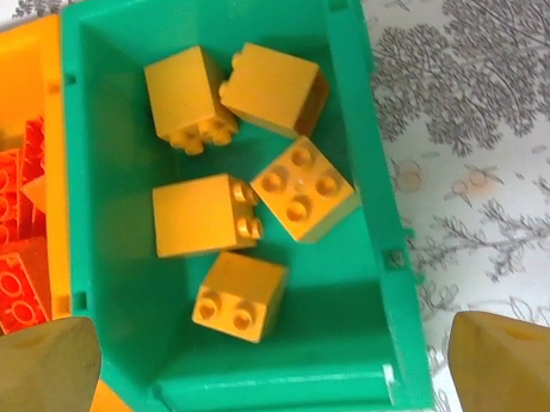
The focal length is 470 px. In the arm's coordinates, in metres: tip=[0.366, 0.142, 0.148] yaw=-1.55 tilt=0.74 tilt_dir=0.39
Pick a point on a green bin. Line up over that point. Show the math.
Green bin: at (345, 350)
Where the gripper would land: (362, 300)
Gap right in the picture ~ -0.004 m
Gap up in the picture ~ -0.018 m
Picture right, in the arm's axes = (cos(yaw), sin(yaw)) = (cos(-1.55), sin(-1.55)) = (0.021, -1.000)
Picture up, in the arm's axes = (-sin(yaw), cos(yaw)) = (1.000, 0.021)
Move = gap right * picture right + gap up * picture up = -0.004 * (0.021, -1.000) + (-0.018) * (1.000, 0.021) = (-0.018, 0.004) m
Goal = tip + move = (0.366, 0.142) + (-0.018, 0.004) = (0.348, 0.146) m
Distance to move = sqrt((-0.018)**2 + 0.004**2) = 0.018 m
Lined up before the move (within 0.02 m)? 0.018 < 0.02, so yes
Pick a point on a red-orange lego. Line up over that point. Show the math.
Red-orange lego: at (11, 272)
Where the gripper would land: (362, 300)
Gap right in the picture ~ -0.160 m
Gap up in the picture ~ 0.015 m
Picture right, in the arm's axes = (cos(yaw), sin(yaw)) = (cos(-1.55), sin(-1.55)) = (0.021, -1.000)
Picture up, in the arm's axes = (-sin(yaw), cos(yaw)) = (1.000, 0.021)
Move = gap right * picture right + gap up * picture up = -0.160 * (0.021, -1.000) + 0.015 * (1.000, 0.021) = (0.012, 0.160) m
Goal = tip + move = (0.366, 0.142) + (0.012, 0.160) = (0.378, 0.302) m
Distance to move = sqrt(0.012**2 + 0.160**2) = 0.160 m
Lined up before the move (within 0.02 m)? 0.160 >= 0.02, so no
